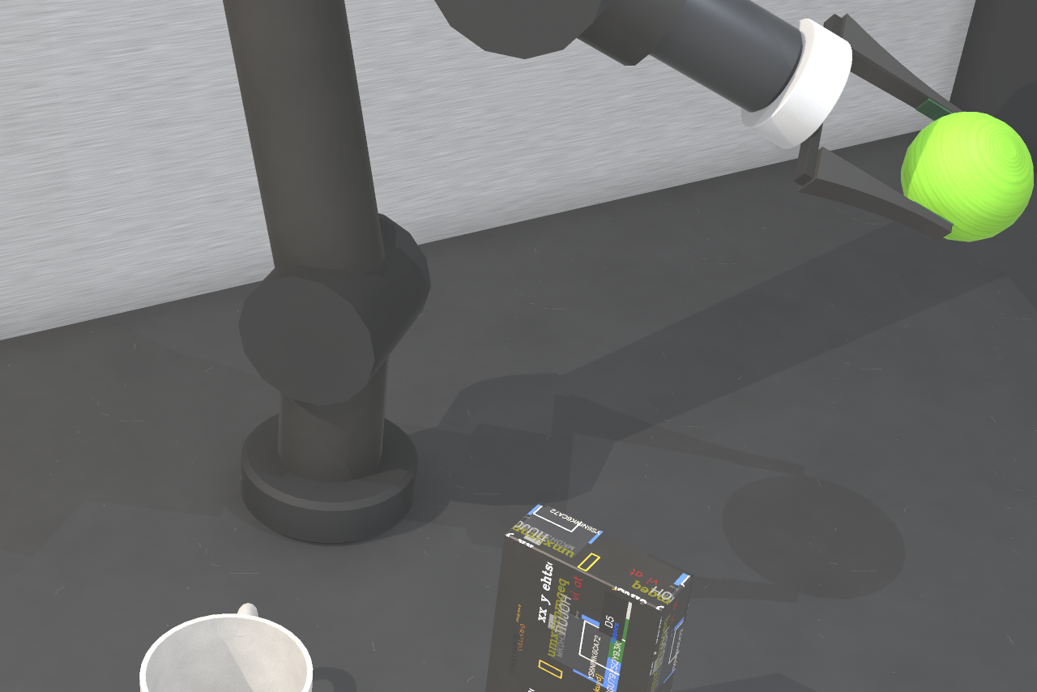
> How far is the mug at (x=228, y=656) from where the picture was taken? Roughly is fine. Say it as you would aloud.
Nine hundred twenty-five millimetres
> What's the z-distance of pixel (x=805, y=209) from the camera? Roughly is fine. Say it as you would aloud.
One thousand five hundred ninety-one millimetres
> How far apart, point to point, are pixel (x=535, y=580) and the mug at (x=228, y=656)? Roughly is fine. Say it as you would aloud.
One hundred eighty-six millimetres
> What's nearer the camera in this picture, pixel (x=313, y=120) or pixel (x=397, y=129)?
Pixel (x=313, y=120)
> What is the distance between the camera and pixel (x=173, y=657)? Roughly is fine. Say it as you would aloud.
Nine hundred four millimetres
